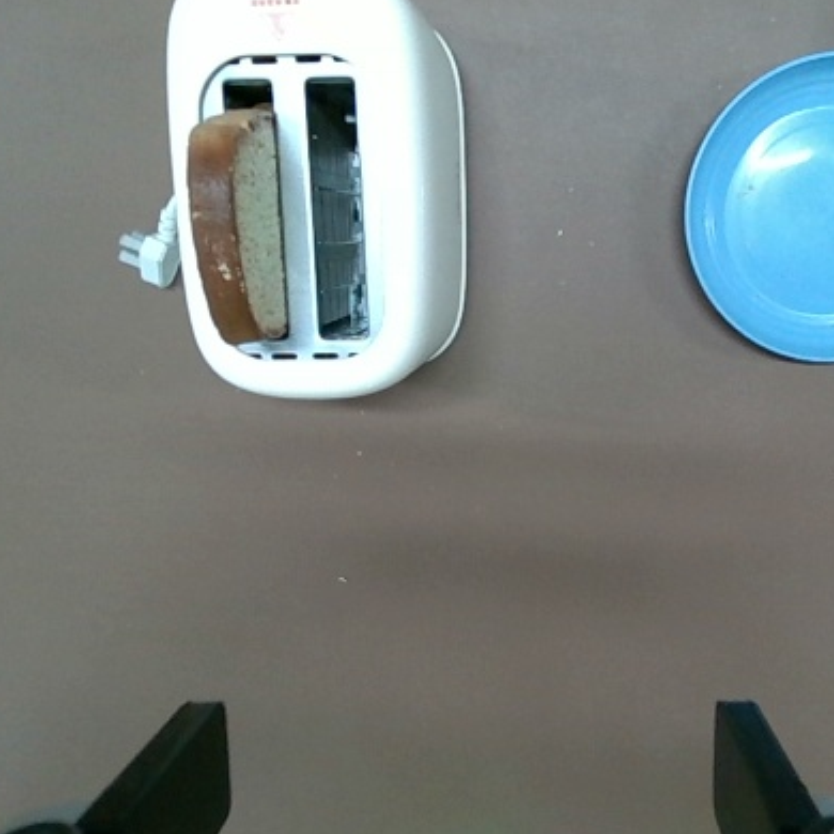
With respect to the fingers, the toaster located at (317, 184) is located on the left.
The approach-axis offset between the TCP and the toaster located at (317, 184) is 28.1 centimetres.
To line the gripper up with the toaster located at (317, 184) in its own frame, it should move 9.9 centimetres left and 15.4 centimetres up.
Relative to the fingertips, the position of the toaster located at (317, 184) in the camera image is higher.
